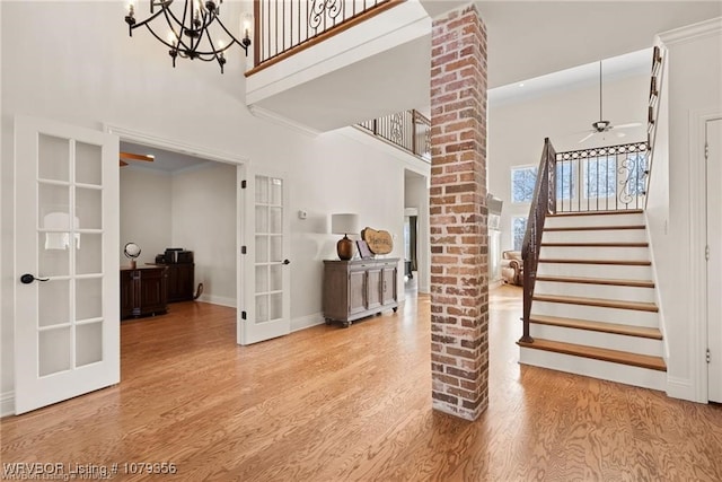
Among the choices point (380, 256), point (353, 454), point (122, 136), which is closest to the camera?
point (353, 454)

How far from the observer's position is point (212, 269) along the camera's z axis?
7.11 meters

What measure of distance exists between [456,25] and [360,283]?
362 cm

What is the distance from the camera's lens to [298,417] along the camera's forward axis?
2.42 m

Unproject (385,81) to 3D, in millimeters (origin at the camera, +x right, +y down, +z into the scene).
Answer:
(243, -1595, 3498)

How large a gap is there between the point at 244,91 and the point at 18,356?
3.25 meters

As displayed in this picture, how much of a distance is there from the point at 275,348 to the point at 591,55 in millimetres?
4247

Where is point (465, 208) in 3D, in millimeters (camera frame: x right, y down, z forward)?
(722, -226, 2414)

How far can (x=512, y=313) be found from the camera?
5922mm

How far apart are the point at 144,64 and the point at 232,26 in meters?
1.36

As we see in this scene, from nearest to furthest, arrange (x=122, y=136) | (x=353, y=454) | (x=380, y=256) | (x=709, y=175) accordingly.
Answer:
(x=353, y=454) < (x=709, y=175) < (x=122, y=136) < (x=380, y=256)

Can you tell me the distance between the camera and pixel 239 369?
332 centimetres

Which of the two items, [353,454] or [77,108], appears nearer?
[353,454]

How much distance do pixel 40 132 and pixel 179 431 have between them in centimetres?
237

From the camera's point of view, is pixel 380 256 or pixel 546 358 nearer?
pixel 546 358

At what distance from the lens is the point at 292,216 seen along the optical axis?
190 inches

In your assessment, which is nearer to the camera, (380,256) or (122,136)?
(122,136)

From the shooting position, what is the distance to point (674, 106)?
8.82 ft

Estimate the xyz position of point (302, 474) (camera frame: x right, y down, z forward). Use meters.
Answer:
(-0.30, 1.22, 1.82)

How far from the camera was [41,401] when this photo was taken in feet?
8.42

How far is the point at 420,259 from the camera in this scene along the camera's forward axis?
8688mm

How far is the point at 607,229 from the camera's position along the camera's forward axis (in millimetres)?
4227

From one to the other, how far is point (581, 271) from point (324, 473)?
3645mm
